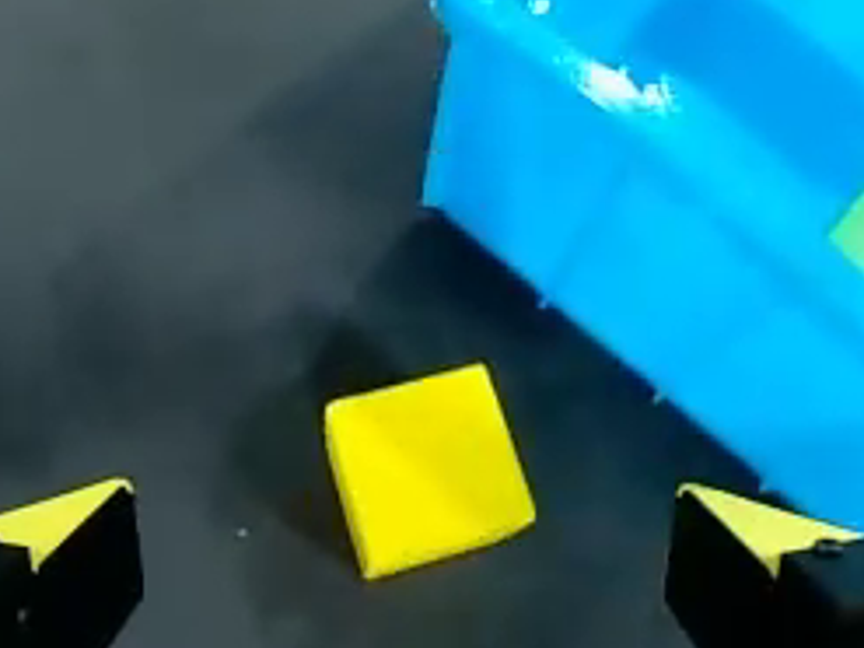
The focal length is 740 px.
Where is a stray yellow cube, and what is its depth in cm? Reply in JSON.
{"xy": [425, 464], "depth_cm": 12.2}
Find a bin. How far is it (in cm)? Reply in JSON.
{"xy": [736, 33], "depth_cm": 22.5}
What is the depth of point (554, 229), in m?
0.15
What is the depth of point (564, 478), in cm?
15.2
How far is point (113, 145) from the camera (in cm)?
18.5
